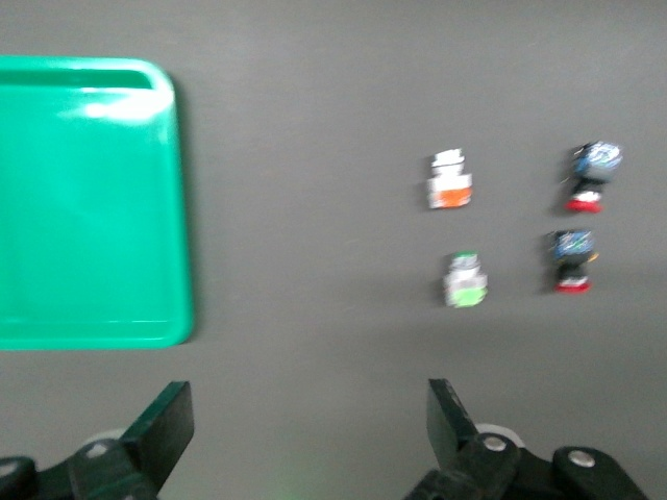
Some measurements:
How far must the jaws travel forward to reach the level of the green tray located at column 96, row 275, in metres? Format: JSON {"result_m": 0.334}
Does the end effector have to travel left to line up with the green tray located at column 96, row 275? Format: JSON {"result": true}
